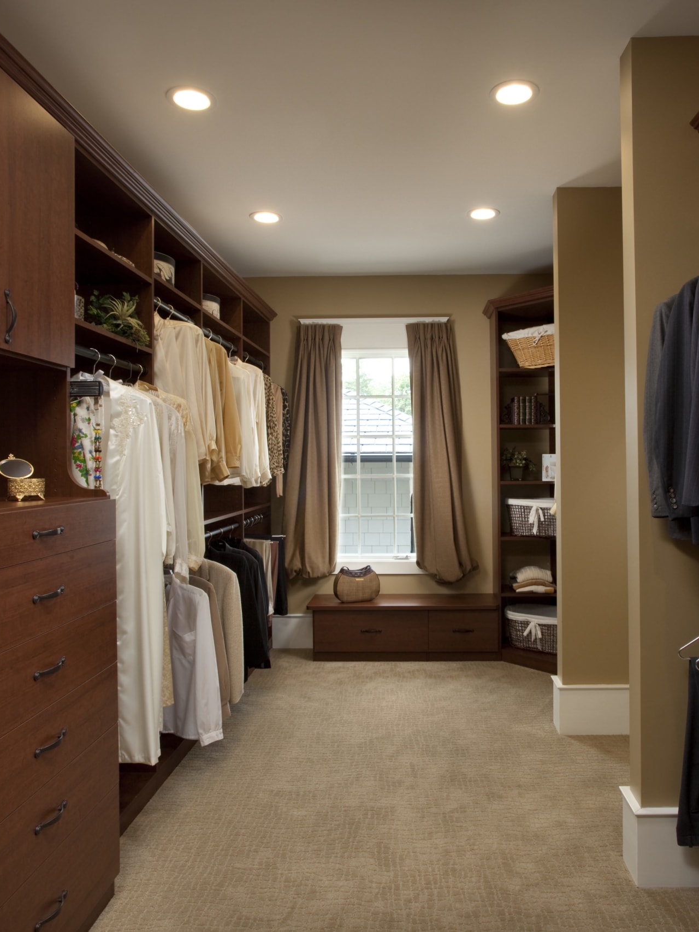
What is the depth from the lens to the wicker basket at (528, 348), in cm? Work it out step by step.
Edges: (502, 336), (554, 336)
Real size across the view ≈ 33.6 cm
Apparent size = 554 - 502 = 52 px
Focal length ≈ 650 px
Depth = focal length · real size / apparent size = 650 · 33.6 / 52 = 420.0 cm
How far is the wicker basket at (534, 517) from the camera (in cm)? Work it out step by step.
Edges: (508, 518), (556, 518)
Real size across the view ≈ 31.3 cm
Apparent size = 556 - 508 = 48 px
Depth = focal length · real size / apparent size = 650 · 31.3 / 48 = 423.9 cm
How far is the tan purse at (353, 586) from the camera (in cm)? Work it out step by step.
Edges: (333, 584), (379, 583)
Real size across the view ≈ 31.3 cm
Apparent size = √((379 - 333)² + (584 - 583)²) = 46 px
Depth = focal length · real size / apparent size = 650 · 31.3 / 46 = 442.3 cm
